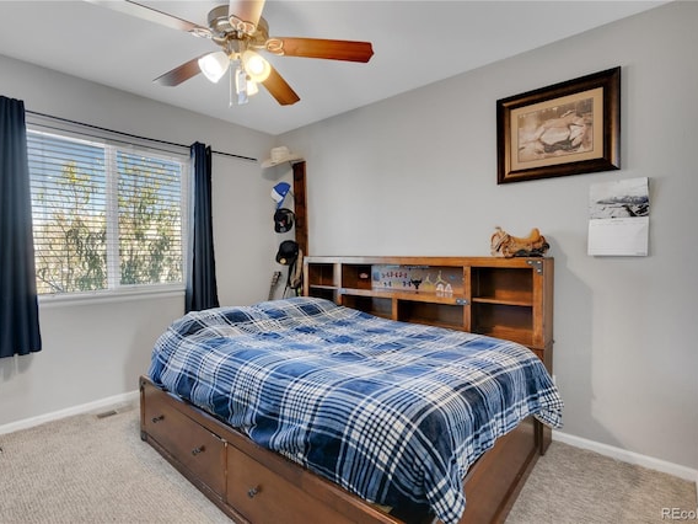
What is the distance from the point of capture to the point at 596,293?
2326mm

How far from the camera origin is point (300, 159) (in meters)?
3.97

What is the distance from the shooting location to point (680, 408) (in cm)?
207

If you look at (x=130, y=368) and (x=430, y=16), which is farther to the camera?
(x=130, y=368)

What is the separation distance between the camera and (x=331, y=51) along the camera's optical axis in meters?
1.85

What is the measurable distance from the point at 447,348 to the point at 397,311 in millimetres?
971

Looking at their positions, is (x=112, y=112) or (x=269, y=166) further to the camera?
(x=269, y=166)

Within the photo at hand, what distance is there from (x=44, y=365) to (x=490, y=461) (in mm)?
3033

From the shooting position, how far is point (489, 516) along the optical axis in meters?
1.58

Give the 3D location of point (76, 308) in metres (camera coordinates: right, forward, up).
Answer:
(-2.09, 2.83, -0.35)

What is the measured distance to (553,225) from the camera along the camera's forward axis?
8.11 feet

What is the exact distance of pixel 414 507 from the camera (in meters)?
1.16

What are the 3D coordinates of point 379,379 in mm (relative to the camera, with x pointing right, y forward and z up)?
(119, 1478, -468)

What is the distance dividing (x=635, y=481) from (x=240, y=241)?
141 inches

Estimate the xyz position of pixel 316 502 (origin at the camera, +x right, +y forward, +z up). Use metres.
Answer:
(-0.12, 1.32, -0.85)

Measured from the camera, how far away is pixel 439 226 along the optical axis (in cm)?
301

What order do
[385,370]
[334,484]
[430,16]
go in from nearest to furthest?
[334,484], [385,370], [430,16]

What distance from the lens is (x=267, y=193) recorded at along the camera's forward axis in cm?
414

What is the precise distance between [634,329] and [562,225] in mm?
737

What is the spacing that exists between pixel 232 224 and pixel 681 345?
3.63 meters

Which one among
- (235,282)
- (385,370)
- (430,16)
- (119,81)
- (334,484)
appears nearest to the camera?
(334,484)

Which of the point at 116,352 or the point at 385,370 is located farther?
the point at 116,352

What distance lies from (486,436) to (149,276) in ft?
9.86
